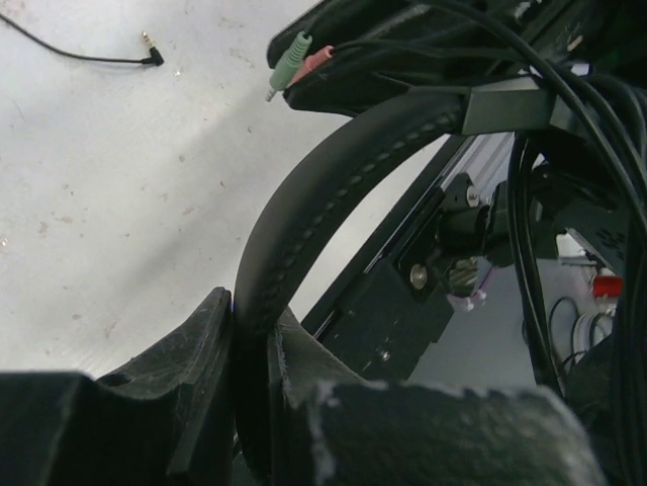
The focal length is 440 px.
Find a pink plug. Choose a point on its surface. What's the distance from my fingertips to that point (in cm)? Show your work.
Where the fingertips would meet: at (250, 298), depth: about 14.9 cm
Pink plug: at (313, 61), depth: about 19.1 cm
Ahead = object depth - fingertip depth = 19.1 - 14.9 = 4.2 cm
Right of the fingertips: about 2.6 cm
Down from the fingertips: about -9.9 cm
Distance = sqrt(ahead^2 + right^2 + down^2) = sqrt(4.2^2 + 2.6^2 + (-9.9)^2) = 11.1 cm
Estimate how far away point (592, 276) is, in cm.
83.0
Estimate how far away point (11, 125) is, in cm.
30.2
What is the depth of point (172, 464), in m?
0.06
